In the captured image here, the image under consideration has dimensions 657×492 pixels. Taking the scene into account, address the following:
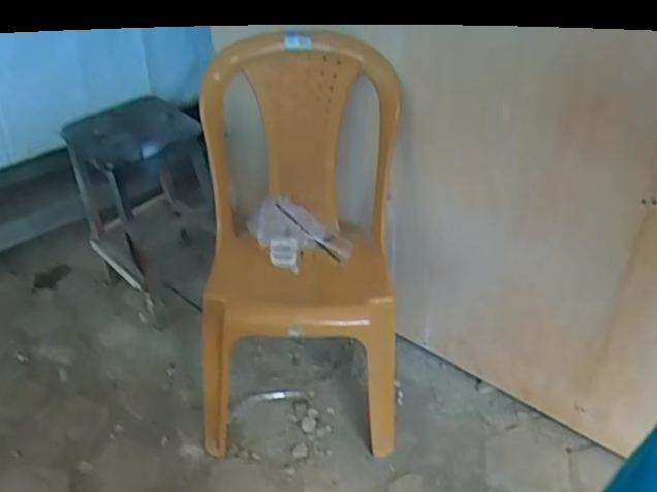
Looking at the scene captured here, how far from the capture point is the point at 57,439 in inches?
56.81

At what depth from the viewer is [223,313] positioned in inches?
49.25

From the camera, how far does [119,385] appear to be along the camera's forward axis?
1525mm

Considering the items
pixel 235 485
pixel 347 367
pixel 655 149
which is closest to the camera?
pixel 655 149

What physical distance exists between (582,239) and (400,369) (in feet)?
1.965

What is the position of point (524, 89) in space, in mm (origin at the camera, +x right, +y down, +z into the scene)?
(251, -201, 772)

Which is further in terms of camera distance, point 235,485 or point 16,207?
point 16,207

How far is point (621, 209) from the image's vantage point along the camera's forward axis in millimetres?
1282

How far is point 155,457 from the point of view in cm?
142.4

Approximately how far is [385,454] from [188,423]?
49.8cm

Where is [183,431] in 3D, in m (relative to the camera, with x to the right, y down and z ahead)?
(-0.350, 0.447, 1.450)

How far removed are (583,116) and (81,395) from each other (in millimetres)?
1326

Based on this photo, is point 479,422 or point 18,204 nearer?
point 479,422

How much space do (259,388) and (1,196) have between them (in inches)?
36.86

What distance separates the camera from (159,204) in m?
1.879

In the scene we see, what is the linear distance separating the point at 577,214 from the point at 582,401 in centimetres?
46.4

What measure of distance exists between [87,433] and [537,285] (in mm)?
1121

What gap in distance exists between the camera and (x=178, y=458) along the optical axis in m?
1.414

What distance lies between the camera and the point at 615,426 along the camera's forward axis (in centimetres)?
136.2

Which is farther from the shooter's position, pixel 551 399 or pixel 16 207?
pixel 16 207

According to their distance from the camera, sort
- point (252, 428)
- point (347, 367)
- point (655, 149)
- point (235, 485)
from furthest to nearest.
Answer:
point (347, 367), point (252, 428), point (235, 485), point (655, 149)

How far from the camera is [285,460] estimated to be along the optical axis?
55.75 inches

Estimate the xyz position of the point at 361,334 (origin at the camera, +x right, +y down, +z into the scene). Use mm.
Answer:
(68, 186, 1265)
